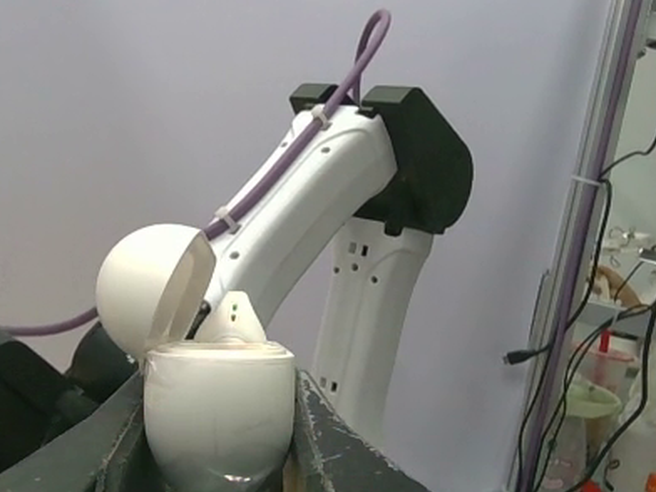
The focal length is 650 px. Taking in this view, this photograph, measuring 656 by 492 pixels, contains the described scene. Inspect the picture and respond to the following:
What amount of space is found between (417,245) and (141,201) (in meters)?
0.425

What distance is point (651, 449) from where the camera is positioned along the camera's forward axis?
2.817ft

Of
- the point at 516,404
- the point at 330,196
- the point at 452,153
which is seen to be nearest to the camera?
the point at 330,196

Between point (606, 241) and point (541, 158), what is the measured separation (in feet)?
0.400

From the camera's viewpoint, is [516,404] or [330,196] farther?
[516,404]

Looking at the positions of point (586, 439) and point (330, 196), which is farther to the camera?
point (586, 439)

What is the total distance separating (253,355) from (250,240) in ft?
0.838

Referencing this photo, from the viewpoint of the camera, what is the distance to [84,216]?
78.3 centimetres

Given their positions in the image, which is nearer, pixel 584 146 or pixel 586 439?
pixel 584 146

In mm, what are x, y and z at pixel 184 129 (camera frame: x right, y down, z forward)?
(-173, -139, 779)

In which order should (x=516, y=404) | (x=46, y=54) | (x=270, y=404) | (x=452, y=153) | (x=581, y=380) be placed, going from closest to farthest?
1. (x=270, y=404)
2. (x=452, y=153)
3. (x=46, y=54)
4. (x=516, y=404)
5. (x=581, y=380)

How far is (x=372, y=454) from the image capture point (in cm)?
9.5

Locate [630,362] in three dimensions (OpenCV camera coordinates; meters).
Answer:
(0.408, 0.159, 0.918)

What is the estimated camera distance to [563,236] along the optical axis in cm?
78.1

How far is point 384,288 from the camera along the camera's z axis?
474mm

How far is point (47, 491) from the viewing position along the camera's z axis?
0.247ft

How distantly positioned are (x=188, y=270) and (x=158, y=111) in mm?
680

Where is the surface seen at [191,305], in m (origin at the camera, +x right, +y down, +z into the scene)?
(-0.029, 0.013, 0.138)

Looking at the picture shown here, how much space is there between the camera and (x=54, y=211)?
0.782 m

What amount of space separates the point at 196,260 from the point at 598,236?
0.689 meters

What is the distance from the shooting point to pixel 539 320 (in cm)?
79.4

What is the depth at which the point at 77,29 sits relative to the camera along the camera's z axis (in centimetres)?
76.6

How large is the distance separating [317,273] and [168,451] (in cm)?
70.0
